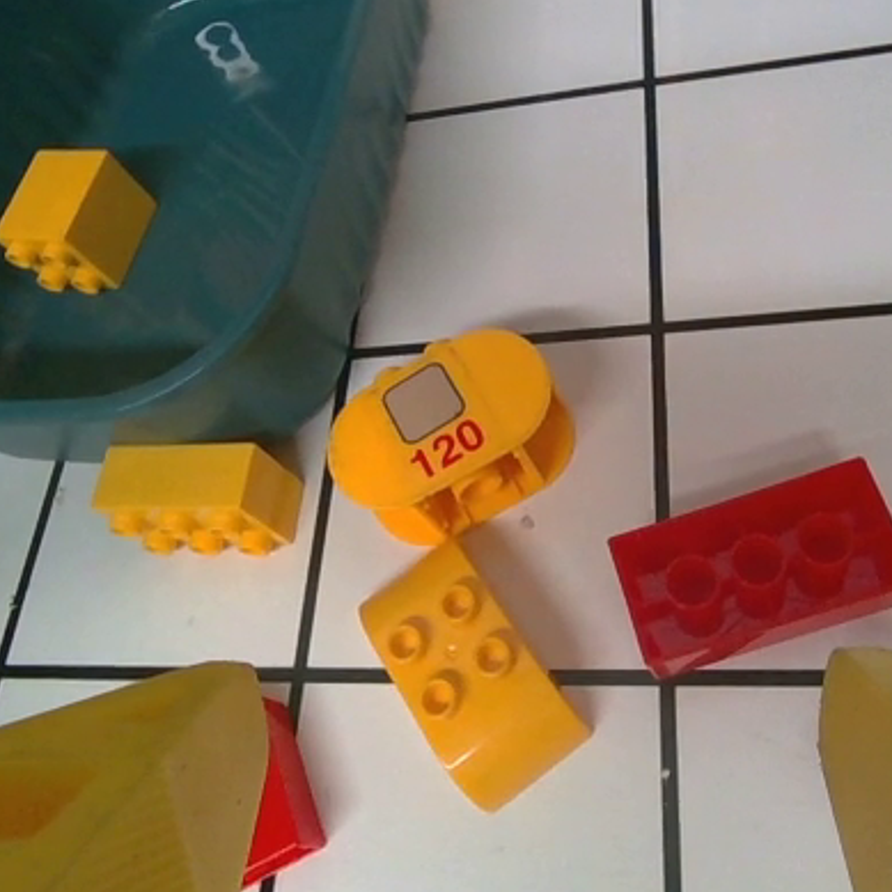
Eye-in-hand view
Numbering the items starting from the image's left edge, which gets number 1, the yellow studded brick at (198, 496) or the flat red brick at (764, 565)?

the yellow studded brick

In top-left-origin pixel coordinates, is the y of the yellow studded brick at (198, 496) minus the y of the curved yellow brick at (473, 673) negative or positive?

negative

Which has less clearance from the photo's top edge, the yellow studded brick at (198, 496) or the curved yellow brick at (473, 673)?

the yellow studded brick

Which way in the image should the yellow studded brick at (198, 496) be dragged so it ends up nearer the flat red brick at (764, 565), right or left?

right

